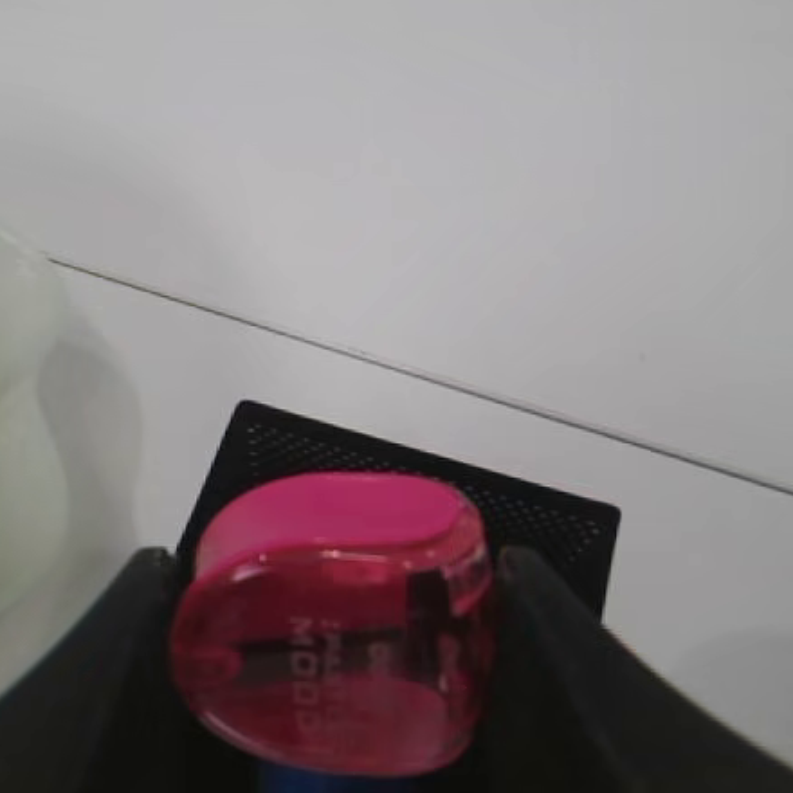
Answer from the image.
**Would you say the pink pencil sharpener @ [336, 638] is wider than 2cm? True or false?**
true

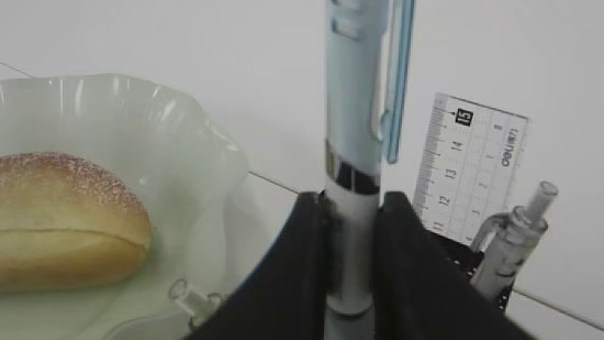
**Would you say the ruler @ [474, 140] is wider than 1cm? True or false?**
true

